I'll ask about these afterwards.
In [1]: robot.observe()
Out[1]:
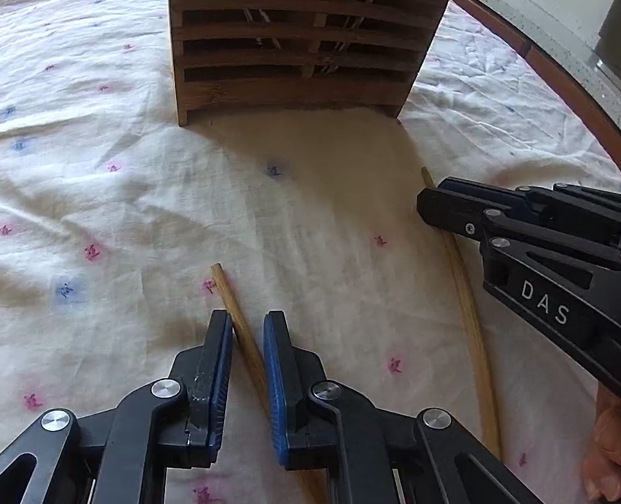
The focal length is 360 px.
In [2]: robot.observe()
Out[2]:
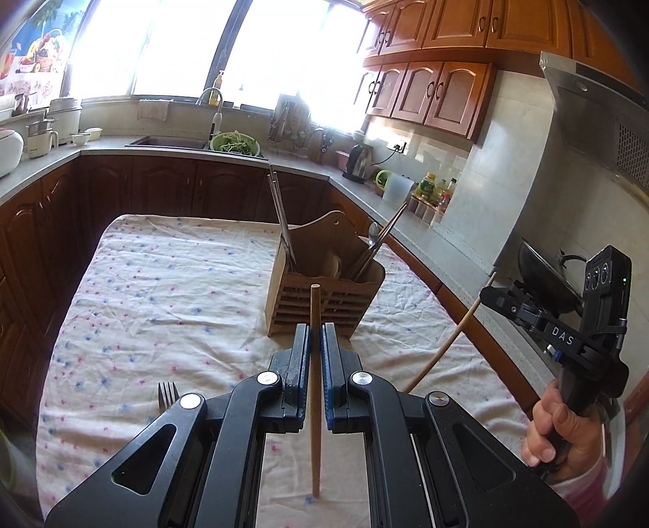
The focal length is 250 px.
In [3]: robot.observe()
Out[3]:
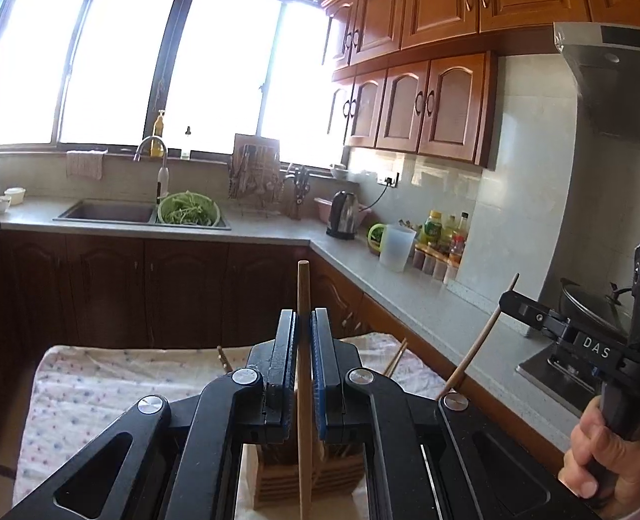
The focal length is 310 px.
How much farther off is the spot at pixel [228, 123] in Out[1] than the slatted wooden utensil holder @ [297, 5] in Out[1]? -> ~42 mm
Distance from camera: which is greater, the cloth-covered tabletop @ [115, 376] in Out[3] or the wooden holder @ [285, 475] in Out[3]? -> The cloth-covered tabletop
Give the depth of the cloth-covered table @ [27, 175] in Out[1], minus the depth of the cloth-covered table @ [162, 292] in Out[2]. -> -223 mm
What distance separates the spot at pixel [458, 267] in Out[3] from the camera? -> ~1079 mm
